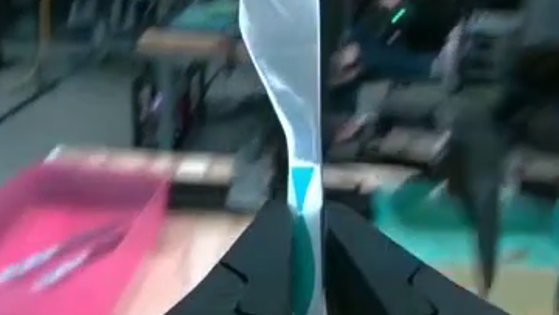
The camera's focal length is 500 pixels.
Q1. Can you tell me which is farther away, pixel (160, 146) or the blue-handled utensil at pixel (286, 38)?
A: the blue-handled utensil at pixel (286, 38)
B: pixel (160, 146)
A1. B

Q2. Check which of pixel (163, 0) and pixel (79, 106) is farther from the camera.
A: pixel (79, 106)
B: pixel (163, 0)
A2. B

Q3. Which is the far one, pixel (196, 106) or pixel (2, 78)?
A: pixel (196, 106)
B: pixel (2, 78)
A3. B

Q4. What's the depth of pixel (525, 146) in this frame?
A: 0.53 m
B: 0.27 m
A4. B

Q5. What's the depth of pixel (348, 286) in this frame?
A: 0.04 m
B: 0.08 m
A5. B

